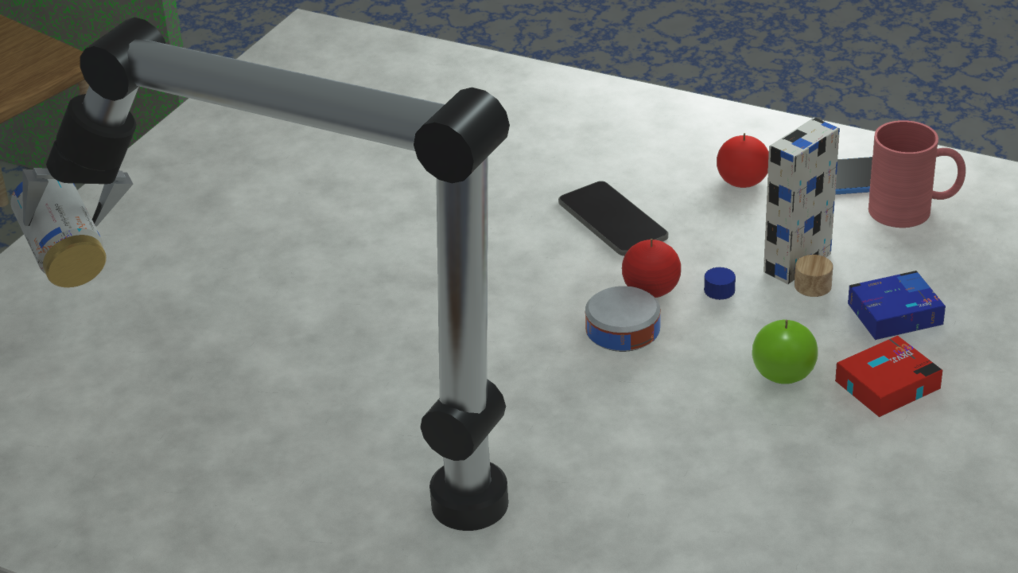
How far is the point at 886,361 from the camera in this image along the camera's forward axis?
2.052 metres

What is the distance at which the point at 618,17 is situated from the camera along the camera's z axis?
14.509ft

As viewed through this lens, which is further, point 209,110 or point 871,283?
point 209,110

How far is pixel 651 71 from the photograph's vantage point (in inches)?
165.99

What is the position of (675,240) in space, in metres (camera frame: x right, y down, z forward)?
(0.202, -0.056, 2.301)

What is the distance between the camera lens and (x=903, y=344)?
2.075 meters

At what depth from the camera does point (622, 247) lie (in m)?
2.279

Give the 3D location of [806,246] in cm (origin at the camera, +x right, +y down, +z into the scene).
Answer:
(34.7, -4.7, 221.2)

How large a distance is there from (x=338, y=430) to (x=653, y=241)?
17.10 inches

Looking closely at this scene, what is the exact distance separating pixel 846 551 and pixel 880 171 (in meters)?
0.586

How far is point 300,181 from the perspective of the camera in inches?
96.20

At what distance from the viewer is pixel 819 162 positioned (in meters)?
2.158

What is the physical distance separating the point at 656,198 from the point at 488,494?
0.611m

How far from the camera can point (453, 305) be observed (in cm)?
175.2

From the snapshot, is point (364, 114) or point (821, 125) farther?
point (821, 125)

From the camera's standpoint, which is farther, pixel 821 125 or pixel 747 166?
pixel 747 166

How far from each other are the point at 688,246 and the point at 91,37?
5.863 ft
